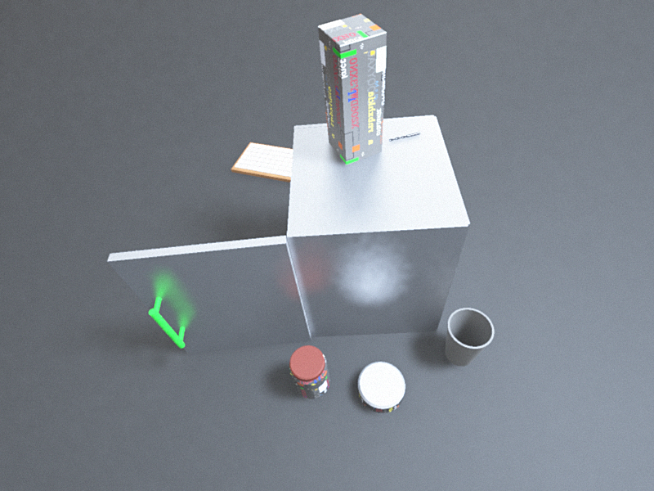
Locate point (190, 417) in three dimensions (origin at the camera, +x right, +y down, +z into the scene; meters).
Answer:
(-0.255, 0.322, 0.734)

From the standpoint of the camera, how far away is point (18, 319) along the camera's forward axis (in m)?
0.901

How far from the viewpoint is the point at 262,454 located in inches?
26.98

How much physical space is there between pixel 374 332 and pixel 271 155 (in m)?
0.642

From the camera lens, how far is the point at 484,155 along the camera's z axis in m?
1.124

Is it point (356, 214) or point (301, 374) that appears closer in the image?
point (356, 214)

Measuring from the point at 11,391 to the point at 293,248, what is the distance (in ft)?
2.267

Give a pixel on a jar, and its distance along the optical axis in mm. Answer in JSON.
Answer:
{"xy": [310, 371], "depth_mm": 665}

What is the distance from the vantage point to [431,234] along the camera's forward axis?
1.837 ft

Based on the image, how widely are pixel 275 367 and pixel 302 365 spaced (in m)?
0.128

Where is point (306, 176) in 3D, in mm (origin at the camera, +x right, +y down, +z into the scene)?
(-33, -112, 638)

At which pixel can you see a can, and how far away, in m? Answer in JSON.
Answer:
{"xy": [381, 387], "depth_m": 0.706}

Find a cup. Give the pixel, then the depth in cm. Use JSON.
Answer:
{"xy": [468, 334], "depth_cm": 75.5}

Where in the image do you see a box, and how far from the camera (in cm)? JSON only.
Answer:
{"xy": [353, 86], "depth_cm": 54.6}

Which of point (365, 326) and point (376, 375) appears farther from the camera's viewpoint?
point (365, 326)

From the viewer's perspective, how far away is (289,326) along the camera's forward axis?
750mm

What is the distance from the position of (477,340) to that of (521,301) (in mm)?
167

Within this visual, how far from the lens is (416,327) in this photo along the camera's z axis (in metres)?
0.788

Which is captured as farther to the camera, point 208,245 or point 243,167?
point 243,167

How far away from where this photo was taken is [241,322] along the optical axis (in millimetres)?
725

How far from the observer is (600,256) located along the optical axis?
88.2 centimetres
